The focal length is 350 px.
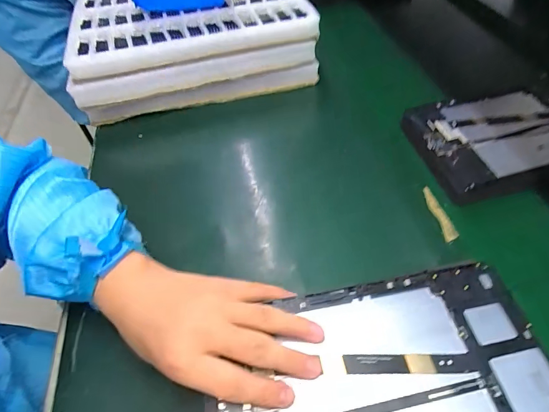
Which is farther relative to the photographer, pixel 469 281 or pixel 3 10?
pixel 3 10

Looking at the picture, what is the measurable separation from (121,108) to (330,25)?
1.016 feet

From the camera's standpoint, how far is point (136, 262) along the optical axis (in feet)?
0.943

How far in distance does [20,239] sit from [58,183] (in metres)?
0.051

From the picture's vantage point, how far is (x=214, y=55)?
0.475 metres

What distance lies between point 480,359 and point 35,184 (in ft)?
1.249

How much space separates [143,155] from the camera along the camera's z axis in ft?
1.799

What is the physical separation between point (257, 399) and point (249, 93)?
0.419 metres

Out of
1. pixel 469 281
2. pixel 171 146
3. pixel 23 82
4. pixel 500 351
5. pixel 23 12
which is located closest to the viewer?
pixel 500 351

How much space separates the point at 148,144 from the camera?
544 mm

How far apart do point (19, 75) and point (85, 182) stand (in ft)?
2.768

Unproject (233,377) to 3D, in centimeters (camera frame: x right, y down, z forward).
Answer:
(-2.5, 11.0, 23.3)

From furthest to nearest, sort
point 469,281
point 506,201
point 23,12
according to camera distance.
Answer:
point 23,12
point 506,201
point 469,281

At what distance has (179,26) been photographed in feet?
1.659

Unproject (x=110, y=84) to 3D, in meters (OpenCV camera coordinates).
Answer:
(-0.212, -0.160, 0.479)

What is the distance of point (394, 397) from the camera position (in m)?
0.236

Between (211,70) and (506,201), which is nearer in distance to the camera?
(506,201)

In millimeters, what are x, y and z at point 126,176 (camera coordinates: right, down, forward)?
(-218, -45, 548)

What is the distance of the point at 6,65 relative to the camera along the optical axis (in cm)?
92.8

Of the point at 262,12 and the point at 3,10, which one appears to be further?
the point at 3,10

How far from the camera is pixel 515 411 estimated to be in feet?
0.744

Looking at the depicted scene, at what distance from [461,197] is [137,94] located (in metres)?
0.430

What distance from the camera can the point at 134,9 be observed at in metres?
0.534
